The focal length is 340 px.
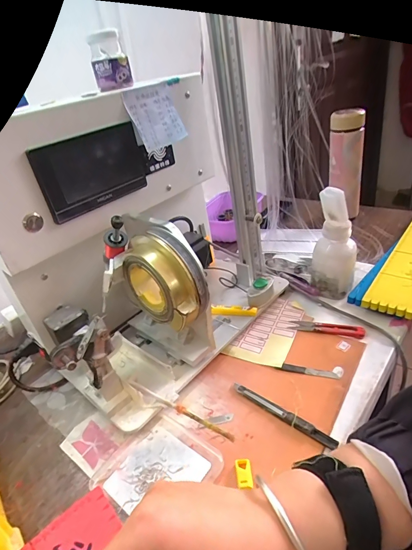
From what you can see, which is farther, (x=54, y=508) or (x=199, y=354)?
(x=199, y=354)

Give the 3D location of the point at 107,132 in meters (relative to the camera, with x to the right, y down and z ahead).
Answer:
(-0.116, -0.167, 0.402)

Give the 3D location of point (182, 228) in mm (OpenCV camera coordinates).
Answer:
(-39, -76, 564)

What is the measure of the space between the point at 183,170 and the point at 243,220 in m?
0.118

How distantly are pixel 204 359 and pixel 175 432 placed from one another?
100 millimetres

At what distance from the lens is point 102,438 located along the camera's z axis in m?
0.409

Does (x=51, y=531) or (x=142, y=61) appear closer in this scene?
(x=51, y=531)

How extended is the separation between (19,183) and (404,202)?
2273 millimetres

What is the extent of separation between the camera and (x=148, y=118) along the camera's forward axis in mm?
438

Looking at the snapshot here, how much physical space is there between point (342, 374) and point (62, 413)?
0.364 m

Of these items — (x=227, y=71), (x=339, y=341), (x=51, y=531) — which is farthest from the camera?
(x=339, y=341)

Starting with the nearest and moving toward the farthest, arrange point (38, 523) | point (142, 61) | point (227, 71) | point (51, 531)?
1. point (51, 531)
2. point (38, 523)
3. point (227, 71)
4. point (142, 61)

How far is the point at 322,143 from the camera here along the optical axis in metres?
0.599

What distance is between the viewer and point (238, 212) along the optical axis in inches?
20.54

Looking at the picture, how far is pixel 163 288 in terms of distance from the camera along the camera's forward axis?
1.199 feet

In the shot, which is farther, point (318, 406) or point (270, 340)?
point (270, 340)

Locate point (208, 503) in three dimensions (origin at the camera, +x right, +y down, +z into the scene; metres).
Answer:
(0.002, 0.136, 0.204)

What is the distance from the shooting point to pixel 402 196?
2007mm

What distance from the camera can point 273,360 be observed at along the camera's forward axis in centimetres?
45.9

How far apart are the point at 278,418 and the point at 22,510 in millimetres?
285

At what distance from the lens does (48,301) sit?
0.456m

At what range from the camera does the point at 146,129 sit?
1.434ft

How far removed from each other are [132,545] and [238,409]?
241 mm
